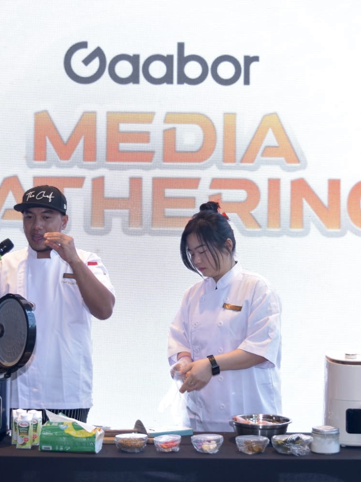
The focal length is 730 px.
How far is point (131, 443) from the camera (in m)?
2.078
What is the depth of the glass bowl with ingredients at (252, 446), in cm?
207.4
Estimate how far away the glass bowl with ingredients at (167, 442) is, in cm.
209.4
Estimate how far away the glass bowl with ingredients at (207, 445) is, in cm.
208.0
